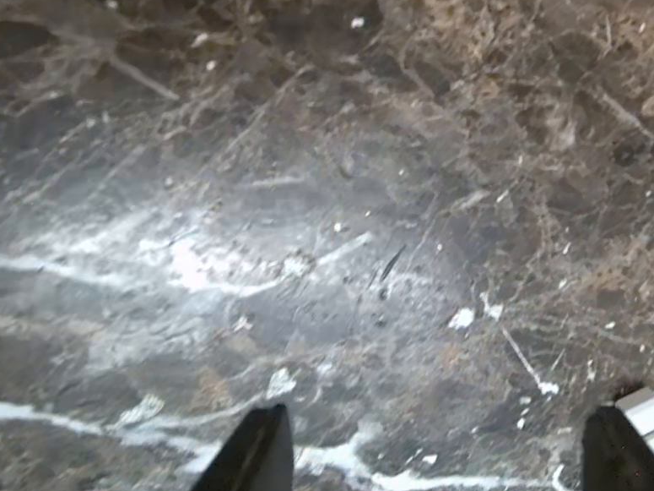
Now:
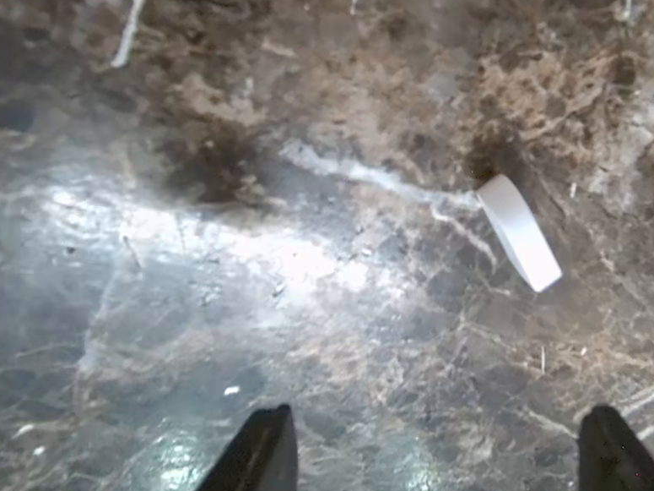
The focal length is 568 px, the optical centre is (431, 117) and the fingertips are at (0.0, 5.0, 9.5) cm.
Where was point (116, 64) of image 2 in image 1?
out of view
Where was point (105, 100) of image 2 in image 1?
out of view
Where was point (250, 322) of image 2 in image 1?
out of view
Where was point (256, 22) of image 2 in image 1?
out of view
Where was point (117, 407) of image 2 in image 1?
[270, 26]
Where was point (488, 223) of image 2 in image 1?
out of view
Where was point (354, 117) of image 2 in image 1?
out of view
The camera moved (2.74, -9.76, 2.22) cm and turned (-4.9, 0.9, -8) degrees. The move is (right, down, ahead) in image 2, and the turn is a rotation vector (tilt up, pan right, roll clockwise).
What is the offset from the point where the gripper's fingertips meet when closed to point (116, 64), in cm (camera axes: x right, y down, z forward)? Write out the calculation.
Same point in image 1: out of view, so can't triangulate
Depth ~ 9.2 cm
Right of the camera = (x - centre x) * depth / focal length = (116 - 431) * 9.2 / 568 = -5.1 cm
Down from the camera = (y - centre y) * depth / focal length = (64 - 117) * 9.2 / 568 = -0.9 cm
From the fingertips = (right, down, depth) - fingertips = (-5.1, -0.9, 9.2) - (0.0, 5.0, 9.5) = (-5.1, -5.9, -0.3) cm
Between the fingers? no
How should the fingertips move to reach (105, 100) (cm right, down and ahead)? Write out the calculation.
Same point in image 1: out of view, so can't triangulate
Depth ~ 9.4 cm
Right of the camera = (x - centre x) * depth / focal length = (105 - 431) * 9.4 / 568 = -5.4 cm
Down from the camera = (y - centre y) * depth / focal length = (100 - 117) * 9.4 / 568 = -0.3 cm
From the fingertips = (right, down, depth) - fingertips = (-5.4, -0.3, 9.4) - (0.0, 5.0, 9.5) = (-5.4, -5.3, -0.1) cm
Between the fingers? no
